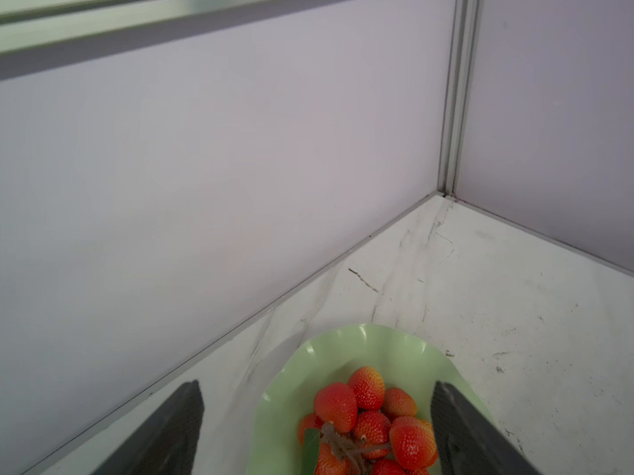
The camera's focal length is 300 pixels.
1. Compute the distance along the gripper's forward axis from the finger tips to the pale green fruit bowl located at (361, 342).
20.0 cm more.
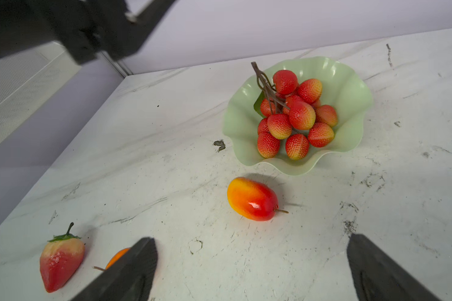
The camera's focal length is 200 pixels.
2. Compute the distance along the gripper's forward axis from the finger tips to the mango located at (252, 199).
13.9 cm more.
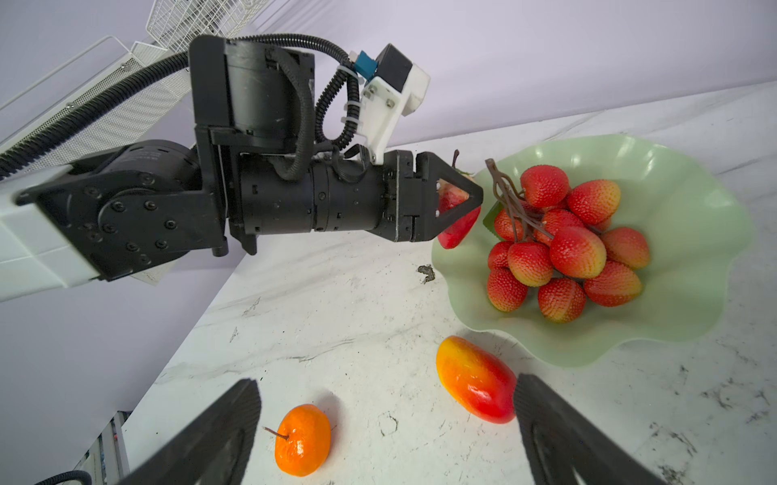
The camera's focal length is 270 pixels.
3. Compute the distance along the gripper's forward axis from the finger tips to the berries located at (576, 251).
11.8 cm more.
